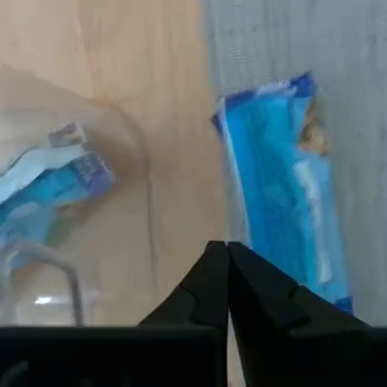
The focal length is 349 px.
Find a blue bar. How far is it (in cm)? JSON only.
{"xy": [283, 183], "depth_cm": 12.4}
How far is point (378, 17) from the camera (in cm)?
12.5
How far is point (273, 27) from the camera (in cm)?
13.4
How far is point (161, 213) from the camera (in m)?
0.16
